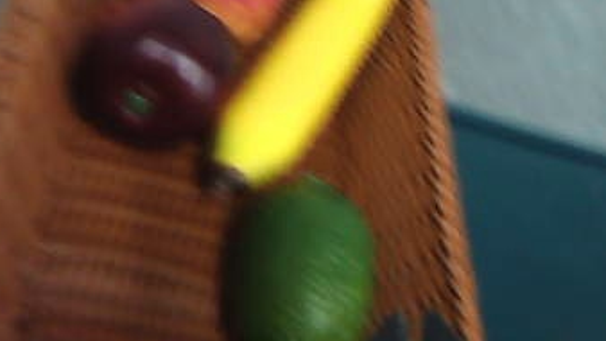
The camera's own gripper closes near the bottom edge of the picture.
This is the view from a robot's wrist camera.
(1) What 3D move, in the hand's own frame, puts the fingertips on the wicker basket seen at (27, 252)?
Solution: 14.1 cm to the left, 6.9 cm down, 15.8 cm forward
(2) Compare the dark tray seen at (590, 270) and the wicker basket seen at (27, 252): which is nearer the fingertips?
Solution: wicker basket
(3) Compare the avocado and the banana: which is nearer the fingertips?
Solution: avocado
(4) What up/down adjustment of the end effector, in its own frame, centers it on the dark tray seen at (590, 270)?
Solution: 17.1 cm down
